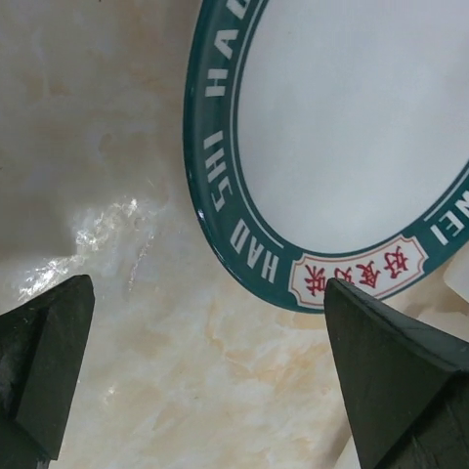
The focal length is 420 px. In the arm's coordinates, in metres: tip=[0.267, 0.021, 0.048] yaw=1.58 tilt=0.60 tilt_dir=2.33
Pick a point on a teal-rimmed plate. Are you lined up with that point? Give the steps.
Teal-rimmed plate: pixel (372, 105)
Where the gripper would land if lowered straight down: (168, 246)
Error right in the image: about 0.097 m
Error up in the image: about 0.052 m
Image right, in the arm's axes = (cos(yaw), sin(yaw)) = (cos(1.58), sin(1.58)) = (-0.009, 1.000)
Image up, in the arm's axes = (-sin(yaw), cos(yaw)) = (-1.000, -0.009)
Move = error right * image right + error up * image up = 0.097 * (-0.009, 1.000) + 0.052 * (-1.000, -0.009) = (-0.053, 0.097) m
Target = tip + move = (0.267, 0.021) + (-0.053, 0.097) = (0.214, 0.118) m
Distance to move = sqrt((-0.053)^2 + 0.097^2) = 0.111 m
Lined up (within 0.02 m)? 0.111 >= 0.02, so no
